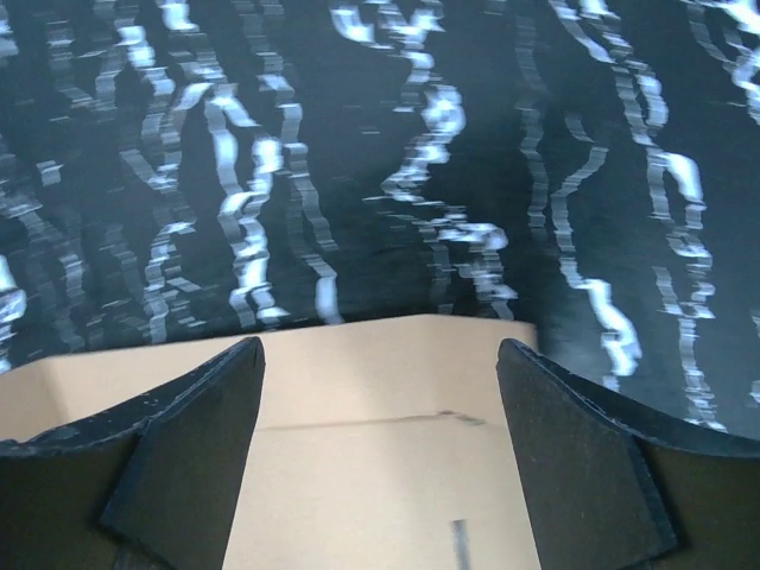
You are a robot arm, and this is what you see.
### The cardboard at column 381, row 448: nearer than 30 centimetres to the end effector's fingertips?
Yes

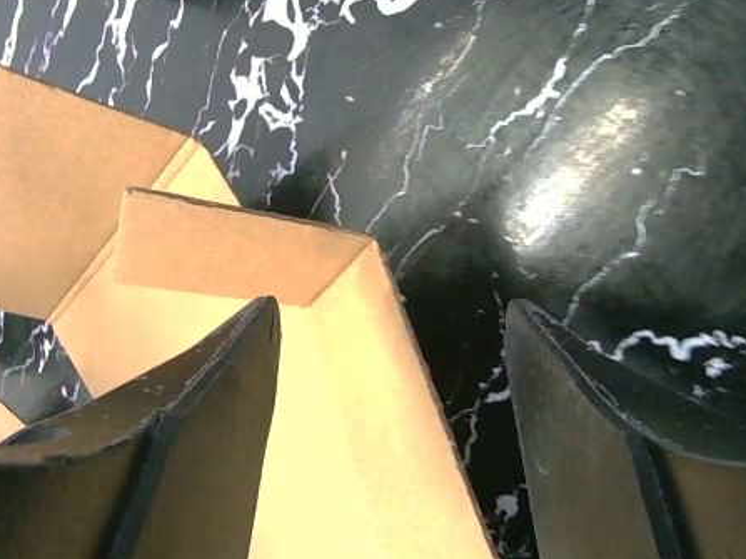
### The cardboard at column 82, row 217: nearer than 30 centimetres to the end effector's fingertips?
Yes

